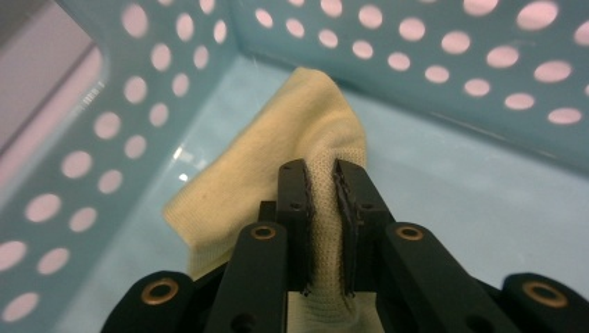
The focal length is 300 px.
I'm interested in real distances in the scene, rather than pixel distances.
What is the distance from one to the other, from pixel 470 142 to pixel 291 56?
87mm

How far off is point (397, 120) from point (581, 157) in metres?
0.068

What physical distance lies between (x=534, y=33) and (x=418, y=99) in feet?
0.148

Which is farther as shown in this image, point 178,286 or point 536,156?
point 536,156

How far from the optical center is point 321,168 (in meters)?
0.097

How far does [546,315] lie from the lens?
0.164ft

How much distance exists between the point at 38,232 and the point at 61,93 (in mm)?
91

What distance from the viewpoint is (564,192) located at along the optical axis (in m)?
0.116

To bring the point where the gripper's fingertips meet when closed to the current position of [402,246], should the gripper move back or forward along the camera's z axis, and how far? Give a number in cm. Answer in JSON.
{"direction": "back", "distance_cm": 4.8}

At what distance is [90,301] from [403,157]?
0.436 feet

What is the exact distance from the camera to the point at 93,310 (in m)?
0.110

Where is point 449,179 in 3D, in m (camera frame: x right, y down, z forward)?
(0.062, 0.005, 0.120)

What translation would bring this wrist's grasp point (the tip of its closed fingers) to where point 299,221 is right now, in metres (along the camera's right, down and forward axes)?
(-0.007, 0.007, -0.036)

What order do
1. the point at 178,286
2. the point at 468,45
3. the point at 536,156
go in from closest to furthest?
the point at 178,286 < the point at 468,45 < the point at 536,156

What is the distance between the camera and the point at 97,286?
0.113 metres

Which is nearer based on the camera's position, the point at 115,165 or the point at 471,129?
the point at 115,165

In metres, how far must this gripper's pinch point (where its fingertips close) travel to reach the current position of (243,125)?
0.045

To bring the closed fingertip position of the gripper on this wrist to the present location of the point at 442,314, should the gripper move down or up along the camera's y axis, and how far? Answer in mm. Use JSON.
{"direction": "down", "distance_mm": 17}

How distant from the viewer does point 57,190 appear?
0.293 ft

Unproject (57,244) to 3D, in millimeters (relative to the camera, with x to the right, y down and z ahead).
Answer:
(-75, 25, 96)

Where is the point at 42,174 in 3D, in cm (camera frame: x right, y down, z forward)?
(-7.0, 0.2, 8.4)

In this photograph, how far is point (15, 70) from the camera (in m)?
0.144

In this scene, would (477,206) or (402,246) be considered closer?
(402,246)

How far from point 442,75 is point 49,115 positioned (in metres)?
0.177

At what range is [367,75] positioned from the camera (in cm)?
12.9

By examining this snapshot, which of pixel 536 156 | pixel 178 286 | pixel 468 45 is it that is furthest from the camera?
pixel 536 156

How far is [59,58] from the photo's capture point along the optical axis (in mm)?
147
